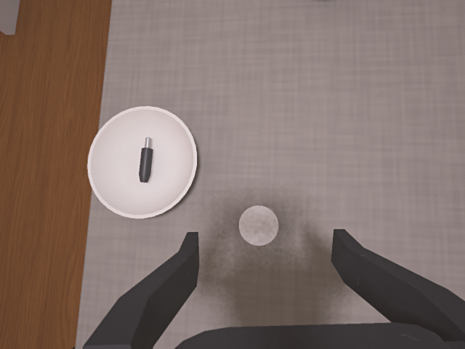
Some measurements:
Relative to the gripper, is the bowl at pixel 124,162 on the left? Yes.
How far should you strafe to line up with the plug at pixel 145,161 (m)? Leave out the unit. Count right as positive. -0.094
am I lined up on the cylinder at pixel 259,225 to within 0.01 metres No.
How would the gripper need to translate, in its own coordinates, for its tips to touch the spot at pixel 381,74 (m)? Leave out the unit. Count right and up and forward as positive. (+0.123, +0.092, +0.151)
